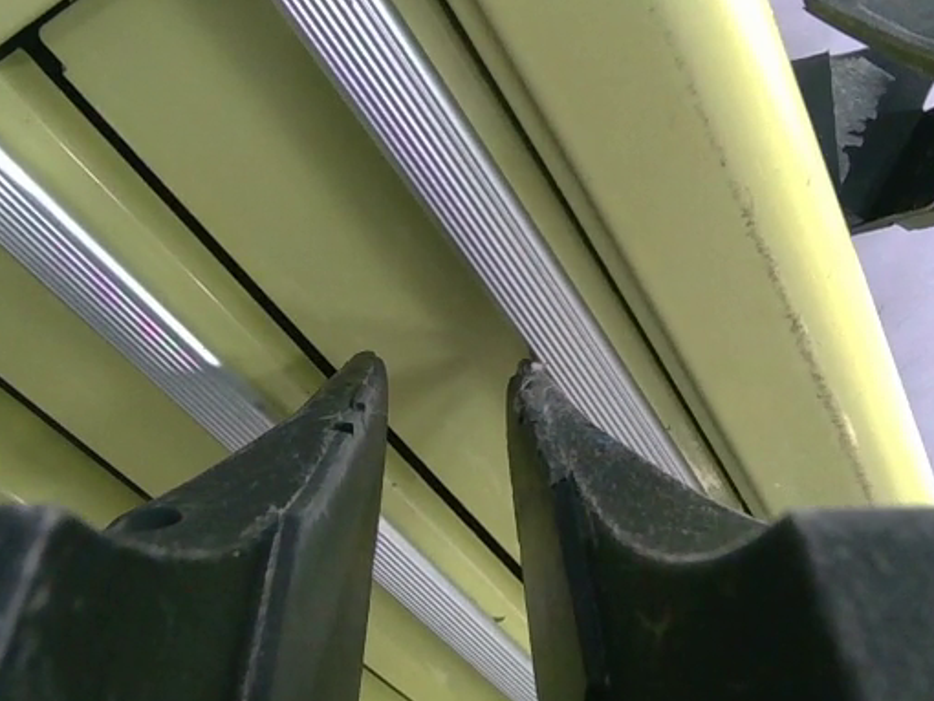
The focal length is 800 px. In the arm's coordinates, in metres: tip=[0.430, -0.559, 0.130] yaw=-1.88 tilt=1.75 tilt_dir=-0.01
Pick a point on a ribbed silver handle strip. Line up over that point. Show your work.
Ribbed silver handle strip: pixel (425, 141)
Going straight down, the gripper lands at: (443, 372)
Gap right in the image ≈ -0.043 m
Gap up in the image ≈ -0.010 m (as if seen from straight overhead; perspective puts the point's pixel above the landing spot)
Image right, in the arm's axes = (cos(yaw), sin(yaw)) = (cos(-1.88), sin(-1.88)) = (-0.304, -0.953)
Image up, in the arm's axes = (-sin(yaw), cos(yaw)) = (0.953, -0.304)
Move = gap right · image right + gap up · image up = -0.043 · (-0.304, -0.953) + (-0.010) · (0.953, -0.304) = (0.004, 0.044) m
Goal = tip + move = (0.430, -0.559) + (0.004, 0.044) = (0.434, -0.515) m
Length of the move = √(0.004² + 0.044²) = 0.044 m
Lined up to begin with (within 0.02 m)? 0.044 ≥ 0.02, so no
